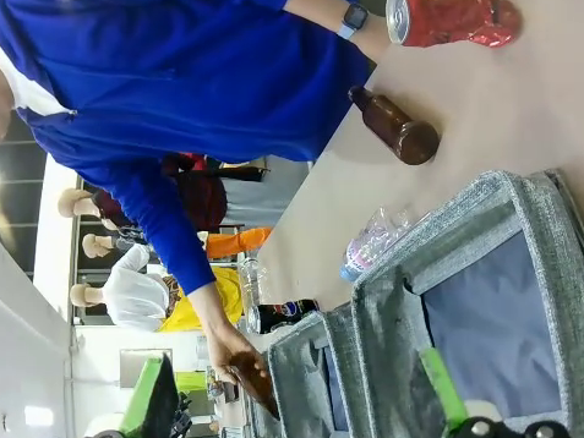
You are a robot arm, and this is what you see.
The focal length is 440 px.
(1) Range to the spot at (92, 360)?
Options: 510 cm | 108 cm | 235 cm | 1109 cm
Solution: 510 cm
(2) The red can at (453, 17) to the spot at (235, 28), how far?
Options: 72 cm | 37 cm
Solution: 37 cm
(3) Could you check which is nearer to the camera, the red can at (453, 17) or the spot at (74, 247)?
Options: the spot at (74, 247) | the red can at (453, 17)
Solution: the red can at (453, 17)
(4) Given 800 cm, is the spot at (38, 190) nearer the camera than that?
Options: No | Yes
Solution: Yes
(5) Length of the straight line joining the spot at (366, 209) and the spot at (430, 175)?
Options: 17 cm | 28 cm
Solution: 17 cm
